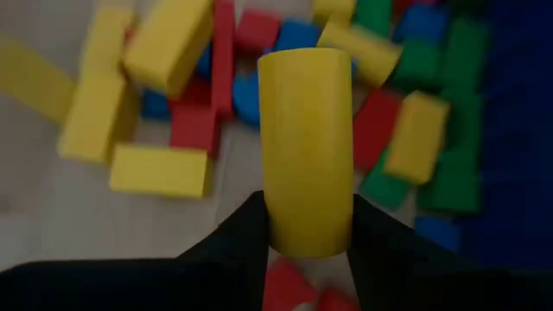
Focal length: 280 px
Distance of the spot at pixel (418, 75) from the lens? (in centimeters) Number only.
21.1

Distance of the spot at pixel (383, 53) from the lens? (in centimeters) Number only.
21.2

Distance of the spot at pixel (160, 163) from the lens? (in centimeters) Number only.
18.1

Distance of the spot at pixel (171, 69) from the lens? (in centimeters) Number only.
16.7

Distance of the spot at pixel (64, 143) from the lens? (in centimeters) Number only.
17.8

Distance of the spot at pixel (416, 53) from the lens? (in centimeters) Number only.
21.3

